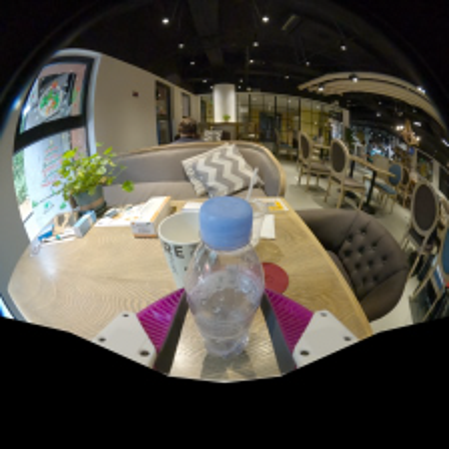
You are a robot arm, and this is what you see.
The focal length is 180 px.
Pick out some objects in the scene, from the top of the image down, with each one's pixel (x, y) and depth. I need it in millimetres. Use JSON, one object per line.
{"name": "white cylindrical lamp", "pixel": [223, 95], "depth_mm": 4056}
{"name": "chevron pillow", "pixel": [209, 135], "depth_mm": 3428}
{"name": "green potted plant", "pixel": [349, 137], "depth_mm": 4129}
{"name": "gray sofa", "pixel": [157, 171], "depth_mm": 1441}
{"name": "chevron pillow", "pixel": [221, 171], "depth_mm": 1220}
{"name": "tissue box", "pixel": [153, 213], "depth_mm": 453}
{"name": "tissue box", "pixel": [87, 219], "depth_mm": 469}
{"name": "white paper cup", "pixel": [179, 235], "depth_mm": 282}
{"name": "red round coaster", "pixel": [275, 279], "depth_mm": 324}

